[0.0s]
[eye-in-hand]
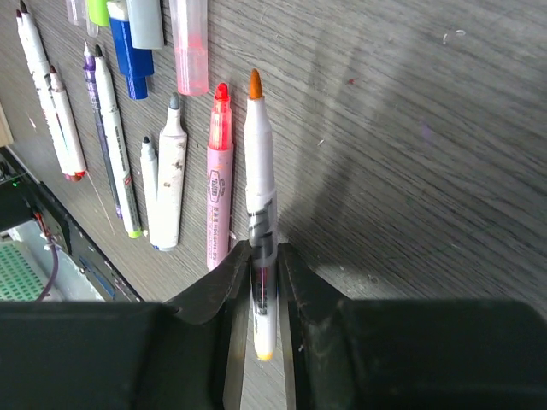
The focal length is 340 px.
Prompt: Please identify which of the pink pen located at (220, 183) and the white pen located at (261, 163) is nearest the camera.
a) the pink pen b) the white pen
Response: b) the white pen

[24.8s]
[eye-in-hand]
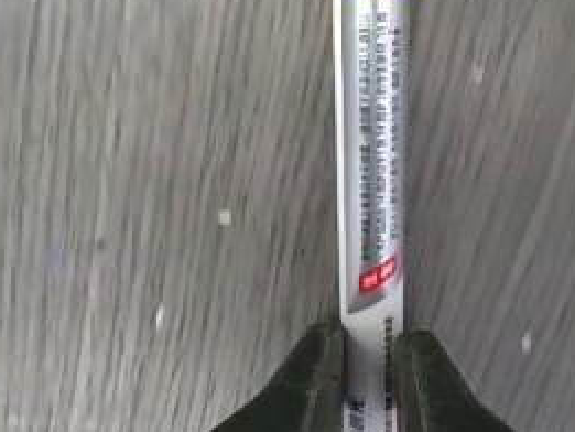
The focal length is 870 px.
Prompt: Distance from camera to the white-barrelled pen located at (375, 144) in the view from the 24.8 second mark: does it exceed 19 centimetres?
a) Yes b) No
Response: b) No

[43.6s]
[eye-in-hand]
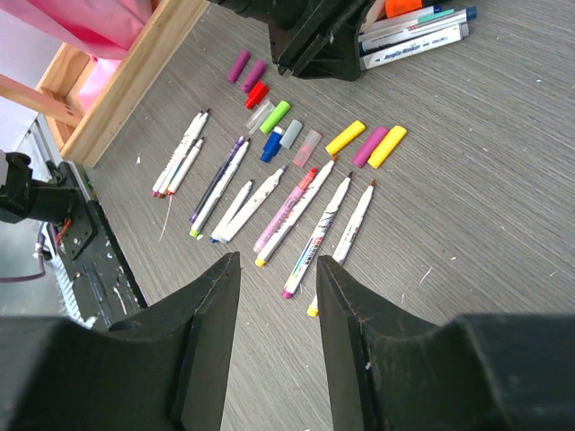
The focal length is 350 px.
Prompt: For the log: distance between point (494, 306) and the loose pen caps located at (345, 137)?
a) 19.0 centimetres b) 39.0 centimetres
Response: a) 19.0 centimetres

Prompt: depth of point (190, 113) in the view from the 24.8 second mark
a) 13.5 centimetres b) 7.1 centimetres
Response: a) 13.5 centimetres

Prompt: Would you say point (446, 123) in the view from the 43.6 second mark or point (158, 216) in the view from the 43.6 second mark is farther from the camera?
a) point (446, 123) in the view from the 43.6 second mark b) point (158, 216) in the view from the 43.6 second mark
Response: b) point (158, 216) in the view from the 43.6 second mark

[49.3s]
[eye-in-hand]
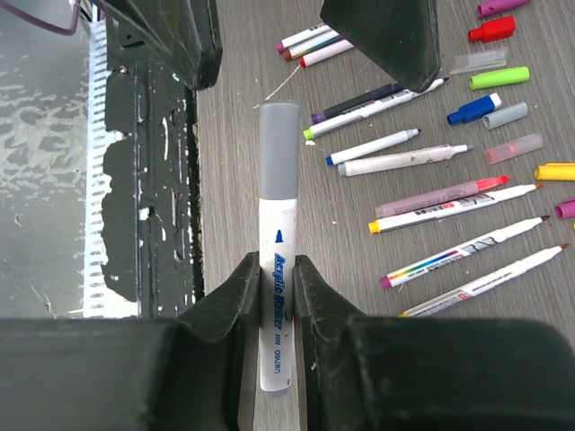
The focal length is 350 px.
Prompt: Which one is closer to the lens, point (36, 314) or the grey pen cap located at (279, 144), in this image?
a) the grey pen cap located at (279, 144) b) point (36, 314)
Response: a) the grey pen cap located at (279, 144)

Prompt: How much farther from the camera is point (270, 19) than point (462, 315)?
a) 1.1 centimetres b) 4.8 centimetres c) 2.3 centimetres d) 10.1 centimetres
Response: d) 10.1 centimetres

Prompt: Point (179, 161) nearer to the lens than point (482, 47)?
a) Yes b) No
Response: b) No

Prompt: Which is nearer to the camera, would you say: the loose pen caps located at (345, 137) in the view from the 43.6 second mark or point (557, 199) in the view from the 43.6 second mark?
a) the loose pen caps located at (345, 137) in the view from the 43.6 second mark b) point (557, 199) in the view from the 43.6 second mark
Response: b) point (557, 199) in the view from the 43.6 second mark

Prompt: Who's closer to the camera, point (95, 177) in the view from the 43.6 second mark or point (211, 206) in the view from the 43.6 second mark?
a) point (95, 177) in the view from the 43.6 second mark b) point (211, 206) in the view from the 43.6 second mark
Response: b) point (211, 206) in the view from the 43.6 second mark

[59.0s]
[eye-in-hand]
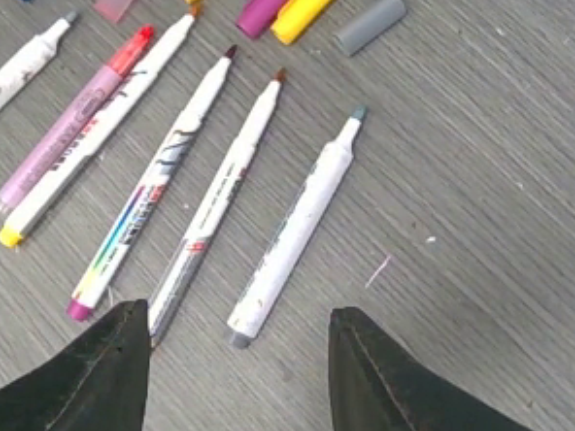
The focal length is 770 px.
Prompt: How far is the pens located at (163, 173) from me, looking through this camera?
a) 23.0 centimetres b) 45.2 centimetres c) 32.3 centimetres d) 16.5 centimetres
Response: c) 32.3 centimetres

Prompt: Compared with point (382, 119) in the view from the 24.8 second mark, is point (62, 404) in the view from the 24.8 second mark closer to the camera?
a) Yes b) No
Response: b) No

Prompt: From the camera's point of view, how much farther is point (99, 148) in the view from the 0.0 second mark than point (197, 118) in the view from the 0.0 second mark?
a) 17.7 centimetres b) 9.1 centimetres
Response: b) 9.1 centimetres

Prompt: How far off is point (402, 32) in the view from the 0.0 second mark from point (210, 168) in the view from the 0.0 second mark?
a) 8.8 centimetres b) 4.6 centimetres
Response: a) 8.8 centimetres

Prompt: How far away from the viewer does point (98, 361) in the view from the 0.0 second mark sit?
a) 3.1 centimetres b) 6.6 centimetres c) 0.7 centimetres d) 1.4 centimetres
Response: a) 3.1 centimetres

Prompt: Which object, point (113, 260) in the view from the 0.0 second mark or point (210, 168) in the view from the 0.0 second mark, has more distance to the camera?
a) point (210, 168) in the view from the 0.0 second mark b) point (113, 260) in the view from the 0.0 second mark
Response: b) point (113, 260) in the view from the 0.0 second mark

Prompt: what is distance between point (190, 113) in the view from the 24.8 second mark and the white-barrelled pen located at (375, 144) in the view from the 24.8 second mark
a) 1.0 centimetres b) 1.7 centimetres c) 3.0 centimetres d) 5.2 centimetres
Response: c) 3.0 centimetres

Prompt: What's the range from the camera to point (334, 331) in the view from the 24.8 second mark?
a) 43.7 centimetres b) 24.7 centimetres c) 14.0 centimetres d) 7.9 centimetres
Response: c) 14.0 centimetres

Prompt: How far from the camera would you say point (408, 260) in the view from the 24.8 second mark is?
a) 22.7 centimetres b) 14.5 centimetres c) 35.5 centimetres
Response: b) 14.5 centimetres

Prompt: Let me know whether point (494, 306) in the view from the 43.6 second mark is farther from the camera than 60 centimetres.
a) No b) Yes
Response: a) No

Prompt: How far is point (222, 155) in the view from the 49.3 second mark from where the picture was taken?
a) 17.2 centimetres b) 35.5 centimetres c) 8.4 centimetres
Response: b) 35.5 centimetres

